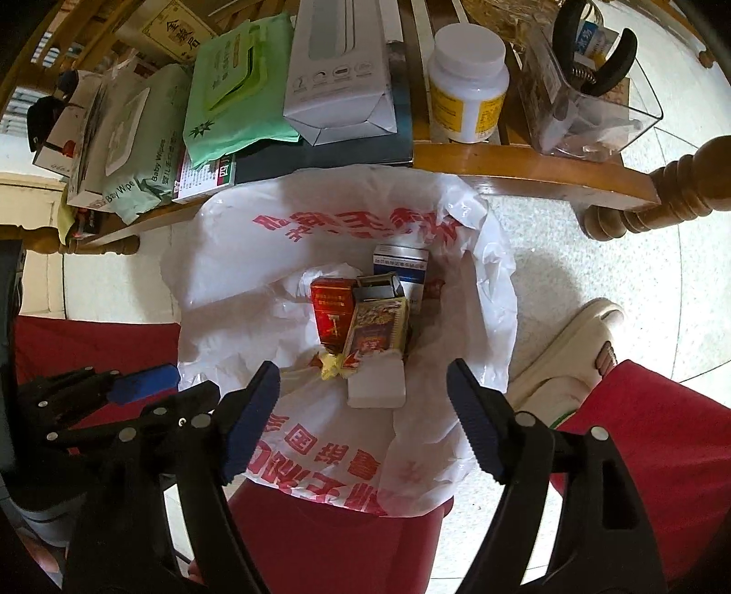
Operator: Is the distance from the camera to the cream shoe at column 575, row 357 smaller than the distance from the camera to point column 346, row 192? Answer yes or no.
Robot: No.
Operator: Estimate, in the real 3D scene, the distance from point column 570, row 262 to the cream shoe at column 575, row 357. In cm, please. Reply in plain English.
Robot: From point column 570, row 262 to the cream shoe at column 575, row 357 it is 13.5 cm.
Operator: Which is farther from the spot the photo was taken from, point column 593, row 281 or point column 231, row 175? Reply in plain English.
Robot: Looking at point column 593, row 281 and point column 231, row 175, the one further back is point column 593, row 281.
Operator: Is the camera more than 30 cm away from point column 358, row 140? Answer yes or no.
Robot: No.
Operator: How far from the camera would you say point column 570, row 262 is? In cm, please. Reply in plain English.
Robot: The estimated depth of point column 570, row 262 from the camera is 31.7 cm.
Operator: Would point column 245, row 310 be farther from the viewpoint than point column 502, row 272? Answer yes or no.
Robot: Yes.
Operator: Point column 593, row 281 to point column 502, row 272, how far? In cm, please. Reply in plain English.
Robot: The direct distance between point column 593, row 281 and point column 502, row 272 works out to 31.6 cm.
